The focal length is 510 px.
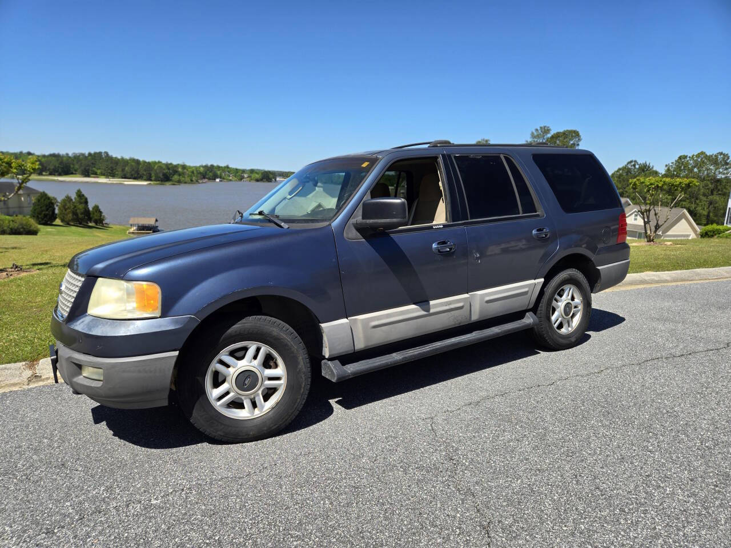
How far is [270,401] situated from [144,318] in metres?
1.02

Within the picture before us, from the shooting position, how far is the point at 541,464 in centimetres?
308

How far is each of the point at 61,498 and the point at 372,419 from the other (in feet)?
6.56

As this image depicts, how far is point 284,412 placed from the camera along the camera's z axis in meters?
3.53

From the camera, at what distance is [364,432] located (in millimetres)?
3574

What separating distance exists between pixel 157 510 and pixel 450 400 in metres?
2.29

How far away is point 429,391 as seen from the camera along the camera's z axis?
430 centimetres

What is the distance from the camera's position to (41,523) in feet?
8.57

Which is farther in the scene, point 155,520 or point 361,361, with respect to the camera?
point 361,361

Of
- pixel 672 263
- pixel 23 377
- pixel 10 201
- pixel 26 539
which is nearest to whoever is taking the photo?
pixel 26 539

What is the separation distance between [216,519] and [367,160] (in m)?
2.90

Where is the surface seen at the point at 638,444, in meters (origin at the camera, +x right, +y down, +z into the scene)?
(1.79, 1.11, 3.31)

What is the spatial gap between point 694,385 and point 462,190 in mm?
2586

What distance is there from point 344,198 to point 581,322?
120 inches

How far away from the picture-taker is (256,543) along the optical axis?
2.44 meters

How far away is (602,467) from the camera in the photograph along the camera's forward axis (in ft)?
9.96

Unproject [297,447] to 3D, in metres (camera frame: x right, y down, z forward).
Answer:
(-0.46, 1.16, 3.39)

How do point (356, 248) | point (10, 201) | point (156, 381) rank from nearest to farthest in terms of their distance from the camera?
point (156, 381), point (356, 248), point (10, 201)

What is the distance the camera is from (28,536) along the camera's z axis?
2.52 m

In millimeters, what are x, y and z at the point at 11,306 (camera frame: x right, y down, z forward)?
(-5305, 492, 7590)

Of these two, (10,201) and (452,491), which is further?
(10,201)

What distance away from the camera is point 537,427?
11.7 ft
